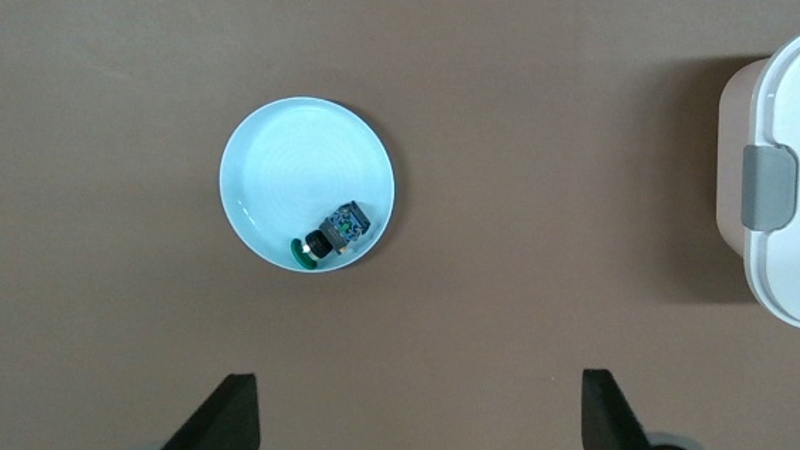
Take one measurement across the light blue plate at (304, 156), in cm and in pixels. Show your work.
Actual span ≈ 18.4 cm
Edge pixels: (220, 185), (393, 185)
Span in pixels = 393 − 220 = 173 px
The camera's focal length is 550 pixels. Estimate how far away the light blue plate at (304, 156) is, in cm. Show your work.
Distance from the camera = focal length × actual span / span in pixels = 550 × 18.4 / 173 = 58.5 cm
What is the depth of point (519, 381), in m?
0.61
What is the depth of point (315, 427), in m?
0.64
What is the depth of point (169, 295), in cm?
62.2
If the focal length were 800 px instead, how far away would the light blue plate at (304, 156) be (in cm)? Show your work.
Distance from the camera = focal length × actual span / span in pixels = 800 × 18.4 / 173 = 85.1 cm
